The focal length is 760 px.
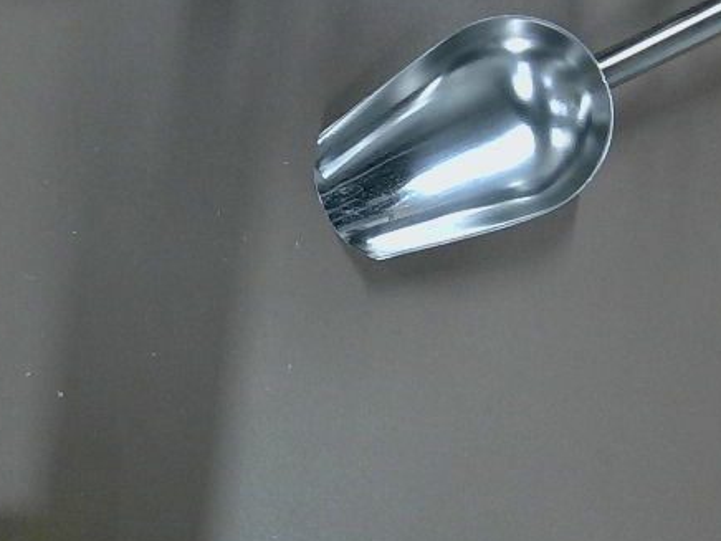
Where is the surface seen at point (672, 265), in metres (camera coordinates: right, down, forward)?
(0.164, -0.003, 0.405)

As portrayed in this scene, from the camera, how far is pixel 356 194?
384 mm

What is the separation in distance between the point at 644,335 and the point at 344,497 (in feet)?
0.581

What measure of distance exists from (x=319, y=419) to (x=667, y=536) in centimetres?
19.0

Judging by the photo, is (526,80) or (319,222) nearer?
(526,80)

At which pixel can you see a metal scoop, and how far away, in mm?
(468, 141), 374 mm

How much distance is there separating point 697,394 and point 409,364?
0.151 meters

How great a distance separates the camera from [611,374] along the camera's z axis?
404 mm

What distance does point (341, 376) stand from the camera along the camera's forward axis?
40.0cm

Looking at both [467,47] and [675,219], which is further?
[675,219]

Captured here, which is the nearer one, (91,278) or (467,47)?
(467,47)

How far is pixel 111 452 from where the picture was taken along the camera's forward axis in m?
0.396

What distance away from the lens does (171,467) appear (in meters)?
0.397

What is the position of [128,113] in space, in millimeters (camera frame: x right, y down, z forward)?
(-122, -82, 395)

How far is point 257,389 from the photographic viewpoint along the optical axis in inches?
15.67

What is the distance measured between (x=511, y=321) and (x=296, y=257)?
11.7cm

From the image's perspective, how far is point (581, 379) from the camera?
1.325 feet

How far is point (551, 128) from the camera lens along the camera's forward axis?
1.225ft
